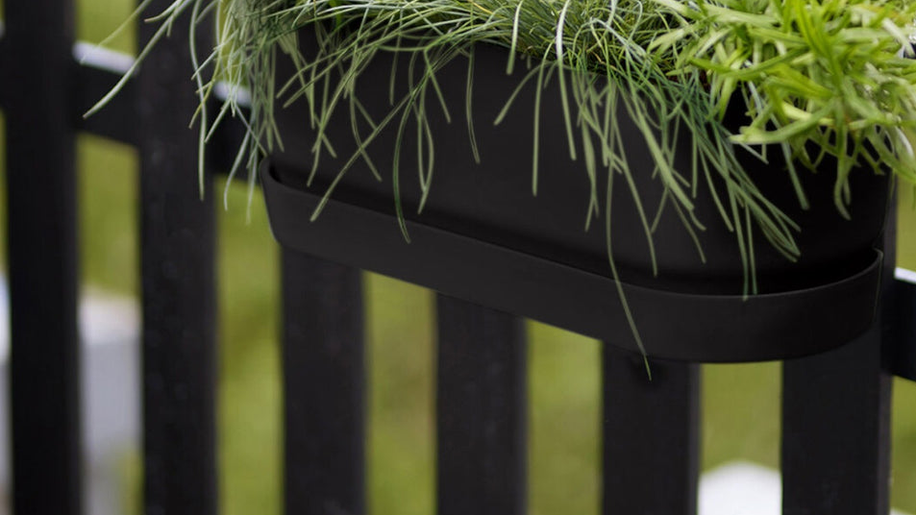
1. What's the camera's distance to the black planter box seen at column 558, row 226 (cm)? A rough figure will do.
The black planter box seen at column 558, row 226 sits about 121cm away.
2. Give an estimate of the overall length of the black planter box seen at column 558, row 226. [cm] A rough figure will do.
My estimate is 37cm.
